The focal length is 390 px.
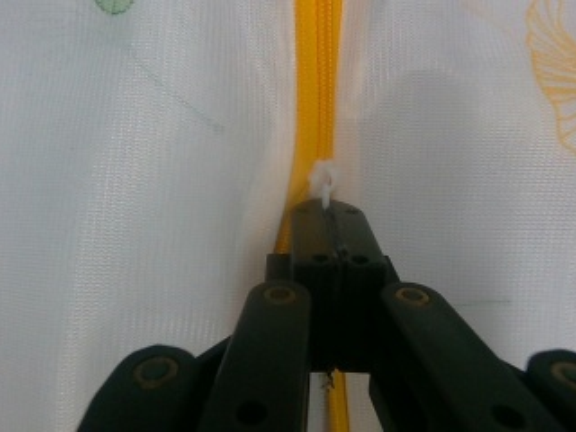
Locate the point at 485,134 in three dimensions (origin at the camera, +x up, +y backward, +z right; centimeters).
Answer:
(2.6, -12.5, 6.3)

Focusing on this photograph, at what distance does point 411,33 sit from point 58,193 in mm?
117

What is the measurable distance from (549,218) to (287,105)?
0.308 ft

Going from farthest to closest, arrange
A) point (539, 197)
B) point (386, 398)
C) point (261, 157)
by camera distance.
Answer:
point (539, 197), point (261, 157), point (386, 398)

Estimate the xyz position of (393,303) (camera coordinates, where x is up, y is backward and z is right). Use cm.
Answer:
(-1.5, -6.8, 1.8)

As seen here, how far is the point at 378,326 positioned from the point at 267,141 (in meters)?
0.058

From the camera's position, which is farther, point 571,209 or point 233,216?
point 571,209

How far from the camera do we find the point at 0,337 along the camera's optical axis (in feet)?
0.360

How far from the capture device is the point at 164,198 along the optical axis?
0.383 feet

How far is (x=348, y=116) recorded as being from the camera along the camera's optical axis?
111 mm

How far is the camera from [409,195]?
12.9 cm

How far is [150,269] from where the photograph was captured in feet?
0.385

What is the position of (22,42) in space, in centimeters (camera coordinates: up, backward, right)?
(4.9, -10.8, -7.4)

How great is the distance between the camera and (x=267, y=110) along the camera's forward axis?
0.105 metres

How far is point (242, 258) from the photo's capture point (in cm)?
10.5

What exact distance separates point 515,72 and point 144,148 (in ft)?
0.391

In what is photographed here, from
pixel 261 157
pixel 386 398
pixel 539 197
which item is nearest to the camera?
pixel 386 398

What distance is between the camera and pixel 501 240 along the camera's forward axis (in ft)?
0.420

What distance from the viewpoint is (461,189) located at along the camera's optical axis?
12.7cm

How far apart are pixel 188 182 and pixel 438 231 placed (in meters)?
0.082

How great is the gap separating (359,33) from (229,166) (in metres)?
0.053
